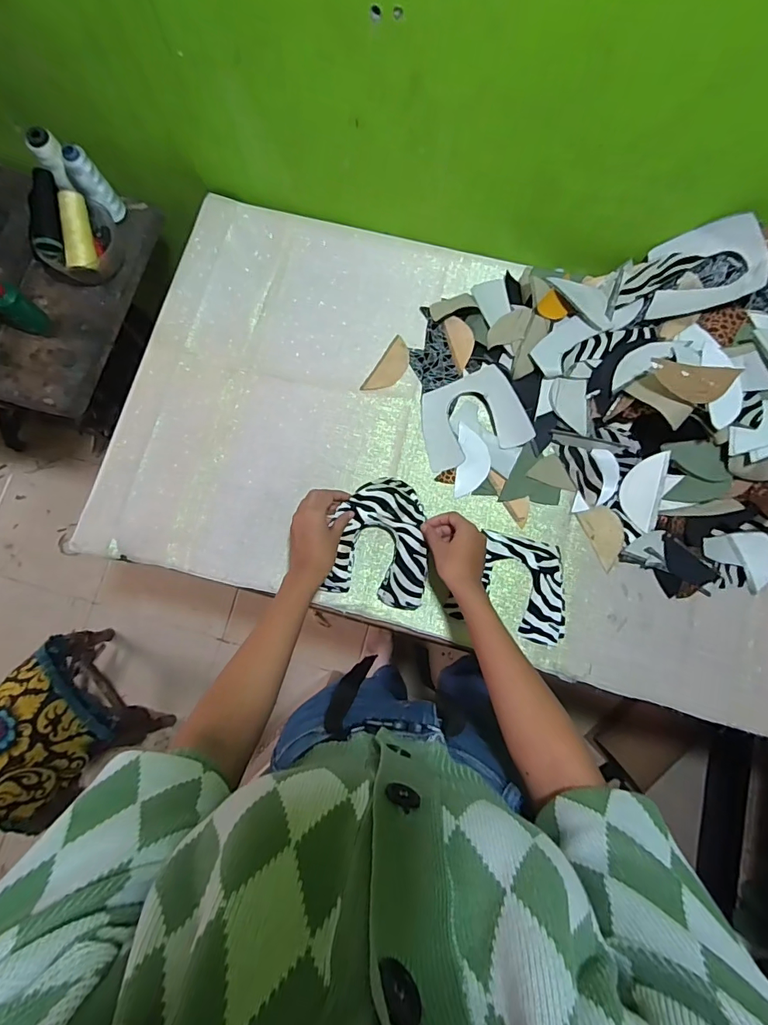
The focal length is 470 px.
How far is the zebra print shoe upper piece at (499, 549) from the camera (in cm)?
66.5
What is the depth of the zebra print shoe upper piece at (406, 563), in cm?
64.9
